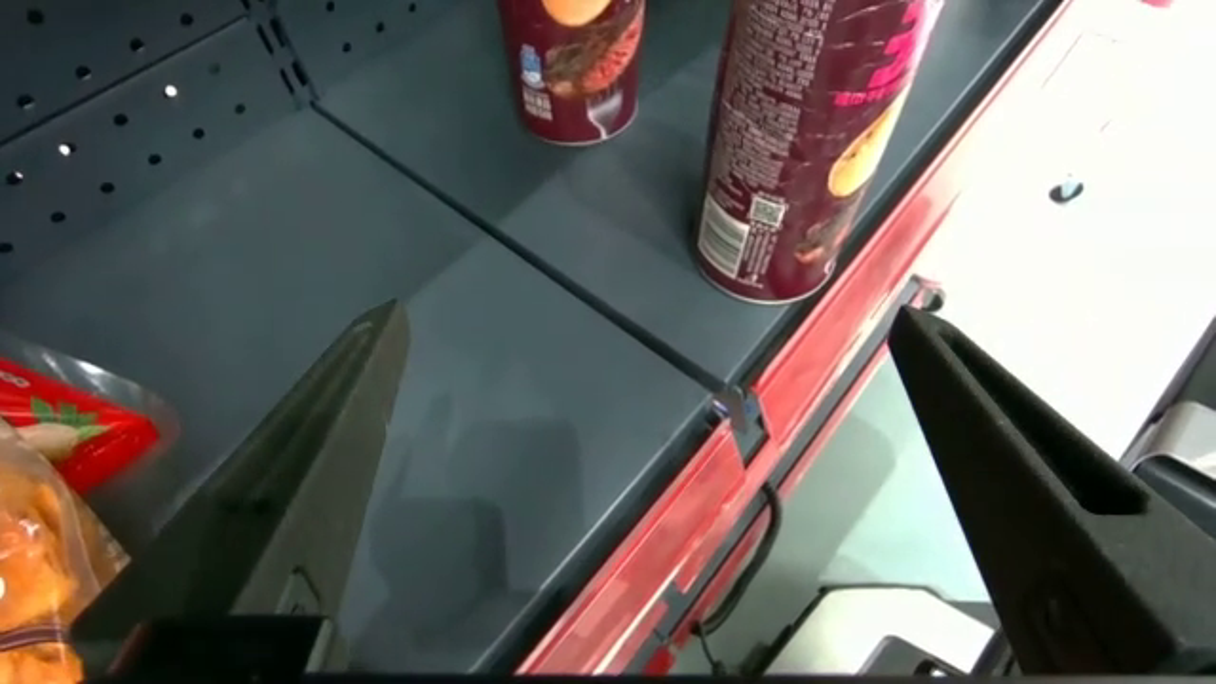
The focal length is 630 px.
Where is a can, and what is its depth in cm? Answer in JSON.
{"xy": [572, 38], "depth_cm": 28.3}
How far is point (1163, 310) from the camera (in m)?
1.273
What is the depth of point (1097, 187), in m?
1.415
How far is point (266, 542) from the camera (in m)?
0.075
